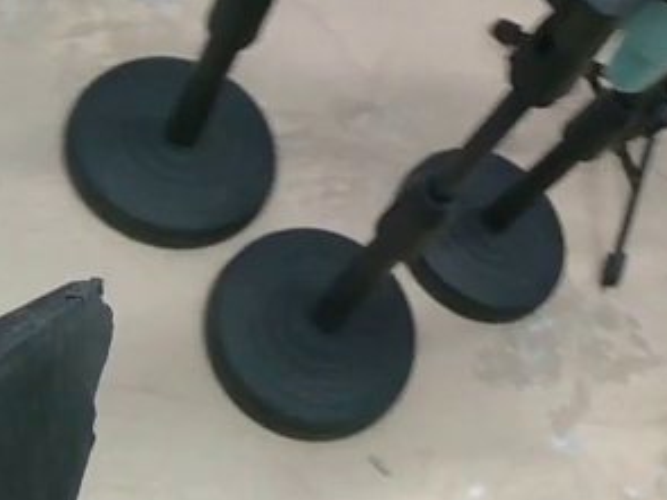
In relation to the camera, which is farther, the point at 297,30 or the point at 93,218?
the point at 297,30

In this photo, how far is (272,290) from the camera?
49.2 cm

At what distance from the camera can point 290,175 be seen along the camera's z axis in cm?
54.4

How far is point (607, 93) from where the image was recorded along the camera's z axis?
437 mm

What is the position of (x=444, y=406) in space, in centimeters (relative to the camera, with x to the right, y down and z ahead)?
(6.0, 8.1, 51.6)

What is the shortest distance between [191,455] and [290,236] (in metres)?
0.120

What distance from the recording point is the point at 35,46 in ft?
1.715

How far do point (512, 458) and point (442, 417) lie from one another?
0.044m

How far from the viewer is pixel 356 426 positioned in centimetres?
48.2

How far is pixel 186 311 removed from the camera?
488mm

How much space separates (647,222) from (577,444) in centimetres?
17.3

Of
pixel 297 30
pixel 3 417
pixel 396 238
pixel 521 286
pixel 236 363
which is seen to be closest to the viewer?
pixel 3 417

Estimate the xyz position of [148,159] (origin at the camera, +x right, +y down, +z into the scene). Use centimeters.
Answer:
(-9.1, -4.6, 49.9)

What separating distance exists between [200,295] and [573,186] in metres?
0.262

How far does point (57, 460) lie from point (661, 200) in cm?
57.5

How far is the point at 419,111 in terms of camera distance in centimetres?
59.9

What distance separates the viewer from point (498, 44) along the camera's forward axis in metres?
0.655

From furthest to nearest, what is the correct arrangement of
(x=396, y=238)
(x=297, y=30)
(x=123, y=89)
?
(x=297, y=30), (x=123, y=89), (x=396, y=238)

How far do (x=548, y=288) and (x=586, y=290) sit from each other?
43mm

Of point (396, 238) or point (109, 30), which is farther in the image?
point (109, 30)

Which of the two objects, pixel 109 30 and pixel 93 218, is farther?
pixel 109 30

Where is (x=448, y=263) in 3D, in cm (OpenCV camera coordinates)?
(6.5, 0.7, 53.8)

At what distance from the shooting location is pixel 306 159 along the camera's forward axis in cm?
55.3
